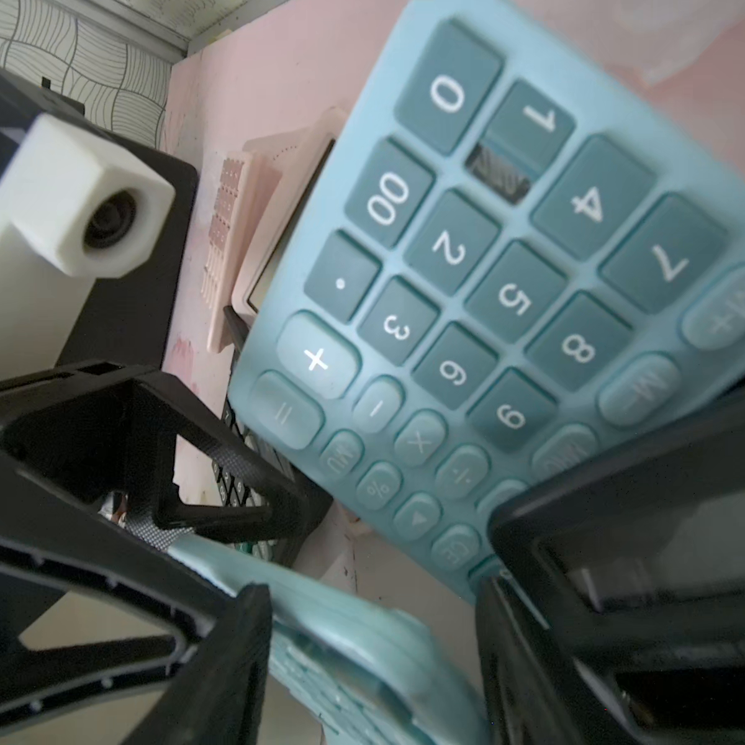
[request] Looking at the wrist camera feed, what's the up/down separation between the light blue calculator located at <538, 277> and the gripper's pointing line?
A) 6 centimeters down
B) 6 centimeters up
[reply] B
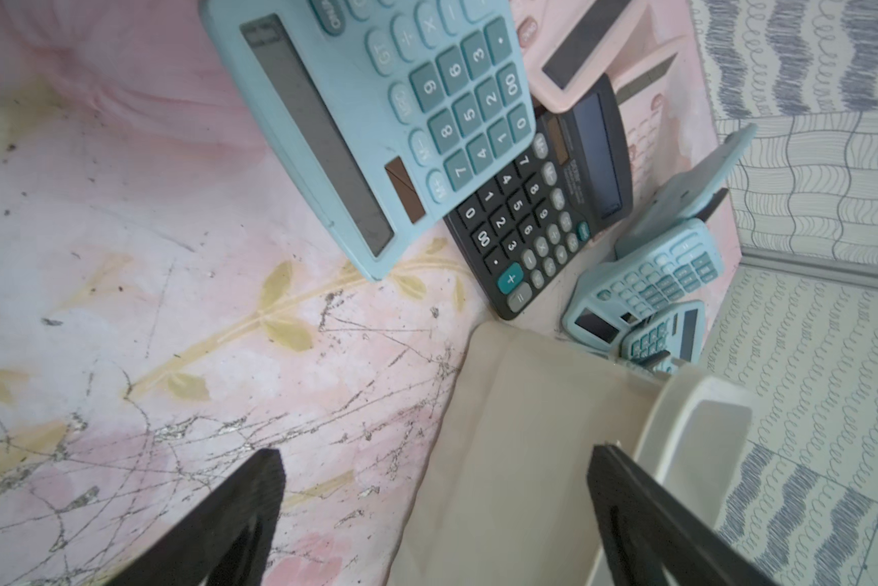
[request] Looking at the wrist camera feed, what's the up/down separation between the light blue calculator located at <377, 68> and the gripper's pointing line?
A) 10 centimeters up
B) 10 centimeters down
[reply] A
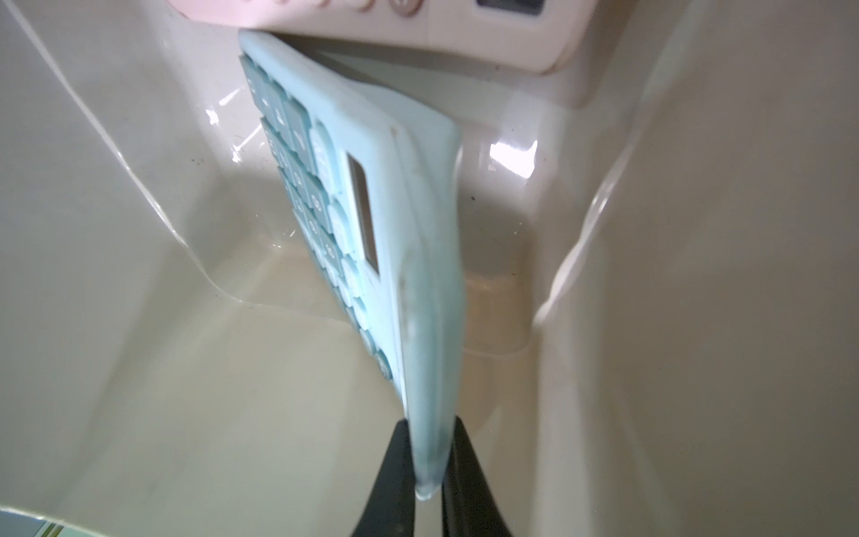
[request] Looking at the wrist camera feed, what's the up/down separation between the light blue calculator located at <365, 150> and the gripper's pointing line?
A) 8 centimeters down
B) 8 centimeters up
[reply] B
